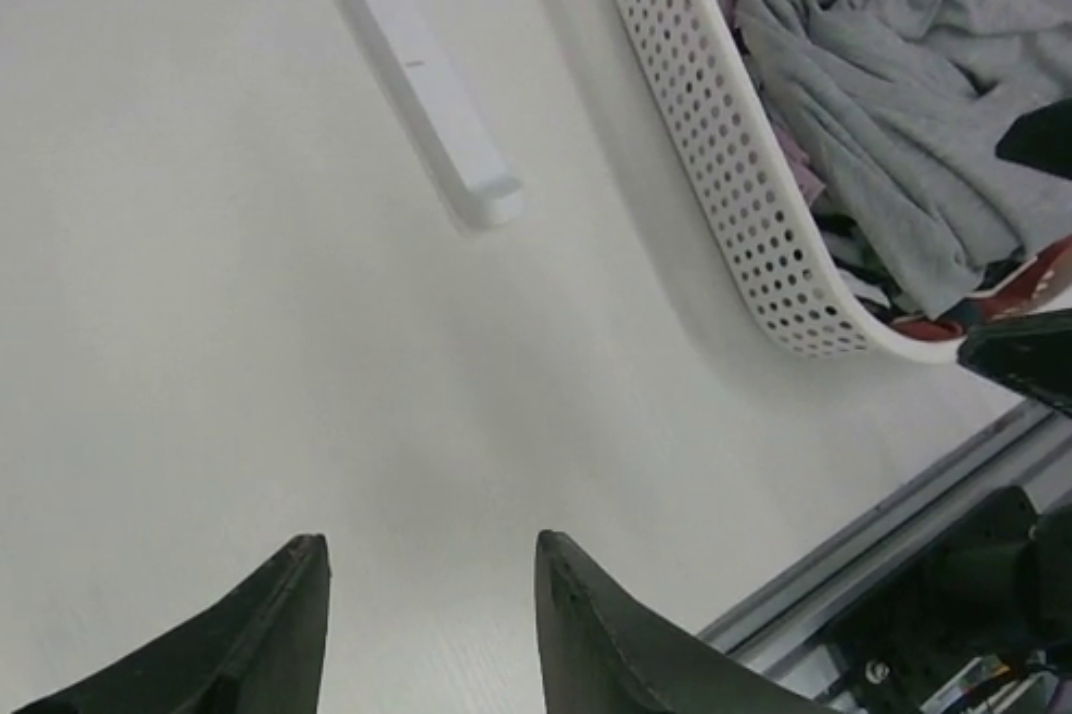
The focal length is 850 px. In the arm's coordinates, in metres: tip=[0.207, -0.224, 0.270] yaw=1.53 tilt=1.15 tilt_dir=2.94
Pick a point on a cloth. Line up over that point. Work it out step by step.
Cloth: at (901, 74)
Spot straight below the gripper: (238, 619)
Gap right in the picture ≈ 0.309 m
Gap up in the picture ≈ 0.279 m
Picture right, in the arm's axes = (cos(yaw), sin(yaw)) = (cos(1.53), sin(1.53)) = (0.041, 0.999)
Picture up, in the arm's axes = (-sin(yaw), cos(yaw)) = (-0.999, 0.041)
Move = gap right · picture right + gap up · picture up = 0.309 · (0.041, 0.999) + 0.279 · (-0.999, 0.041) = (-0.266, 0.320) m
Goal = tip + move = (0.207, -0.224) + (-0.266, 0.320) = (-0.059, 0.096) m
Distance to move = √((-0.266)² + 0.320²) = 0.416 m
Lined up already (within 0.02 m)? 0.416 ≥ 0.02, so no
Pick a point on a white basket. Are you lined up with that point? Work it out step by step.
White basket: at (799, 302)
Spot straight below the gripper: (238, 619)
Gap right in the picture ≈ 0.288 m
Gap up in the picture ≈ 0.175 m
Picture right, in the arm's axes = (cos(yaw), sin(yaw)) = (cos(1.53), sin(1.53)) = (0.041, 0.999)
Picture up, in the arm's axes = (-sin(yaw), cos(yaw)) = (-0.999, 0.041)
Move = gap right · picture right + gap up · picture up = 0.288 · (0.041, 0.999) + 0.175 · (-0.999, 0.041) = (-0.163, 0.295) m
Goal = tip + move = (0.207, -0.224) + (-0.163, 0.295) = (0.044, 0.071) m
Distance to move = √((-0.163)² + 0.295²) = 0.337 m
Lined up (within 0.02 m)? 0.337 ≥ 0.02, so no
